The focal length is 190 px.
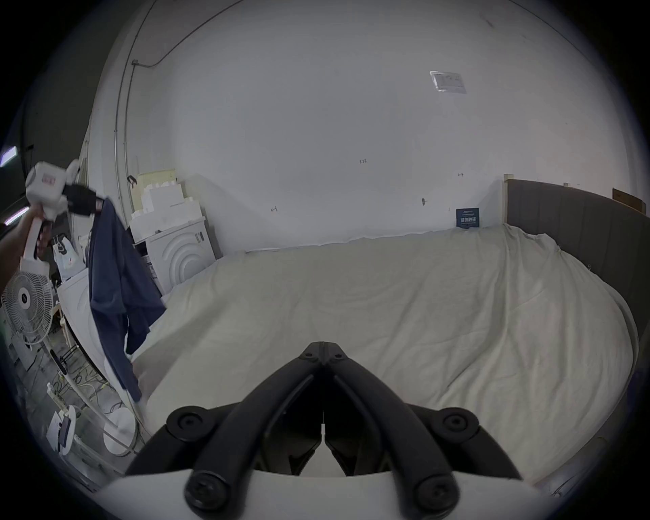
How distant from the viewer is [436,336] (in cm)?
34.6

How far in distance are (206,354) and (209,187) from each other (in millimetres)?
1402

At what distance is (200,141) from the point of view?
3.880 feet

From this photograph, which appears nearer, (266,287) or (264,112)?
(266,287)

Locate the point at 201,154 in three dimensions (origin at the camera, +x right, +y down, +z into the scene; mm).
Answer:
(-1023, -878, 1225)

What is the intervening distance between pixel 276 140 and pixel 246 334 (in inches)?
46.44

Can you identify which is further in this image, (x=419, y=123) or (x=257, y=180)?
(x=257, y=180)

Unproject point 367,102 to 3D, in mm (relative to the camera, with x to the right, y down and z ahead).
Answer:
(251, -945, 883)

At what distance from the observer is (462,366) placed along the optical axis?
25.9 cm

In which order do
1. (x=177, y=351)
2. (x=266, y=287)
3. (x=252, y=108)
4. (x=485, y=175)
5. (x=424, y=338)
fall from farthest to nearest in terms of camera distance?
(x=252, y=108) → (x=485, y=175) → (x=266, y=287) → (x=177, y=351) → (x=424, y=338)

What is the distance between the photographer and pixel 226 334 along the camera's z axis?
48.0cm

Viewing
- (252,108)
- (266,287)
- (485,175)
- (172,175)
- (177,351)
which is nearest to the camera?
(177,351)

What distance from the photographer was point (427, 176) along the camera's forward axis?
0.978 meters

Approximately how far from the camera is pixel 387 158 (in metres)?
0.995

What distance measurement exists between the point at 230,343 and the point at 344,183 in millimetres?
1028

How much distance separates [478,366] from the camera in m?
0.243

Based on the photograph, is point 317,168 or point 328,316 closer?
point 328,316

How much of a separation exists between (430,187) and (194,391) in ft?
4.484

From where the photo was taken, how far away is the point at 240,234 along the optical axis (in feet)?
4.634

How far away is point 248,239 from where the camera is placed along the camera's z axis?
1.412 metres

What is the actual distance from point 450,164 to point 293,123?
39.75 inches

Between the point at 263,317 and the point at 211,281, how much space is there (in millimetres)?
527

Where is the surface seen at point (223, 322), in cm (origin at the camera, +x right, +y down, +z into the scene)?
(-32.3, 19.6, 53.7)
